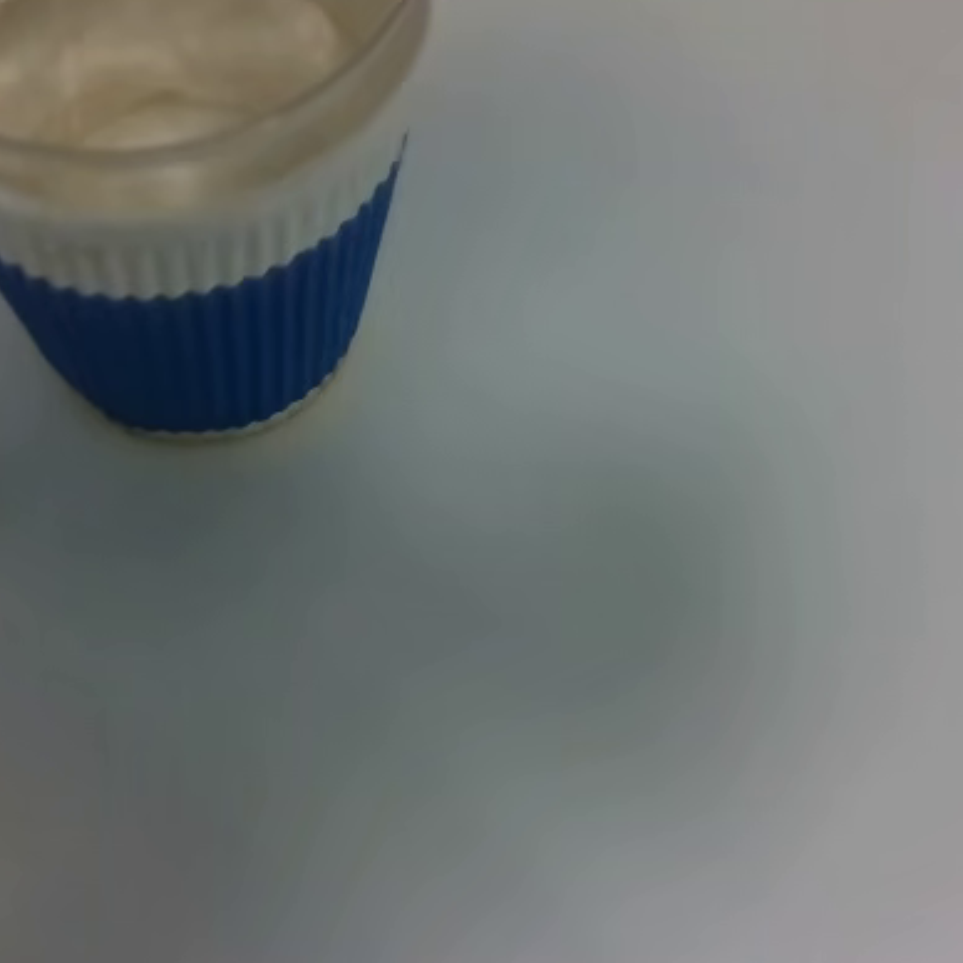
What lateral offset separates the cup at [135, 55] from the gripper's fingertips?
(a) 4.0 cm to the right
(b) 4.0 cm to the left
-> b
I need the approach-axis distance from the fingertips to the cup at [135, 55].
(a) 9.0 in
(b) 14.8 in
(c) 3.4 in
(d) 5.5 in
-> d
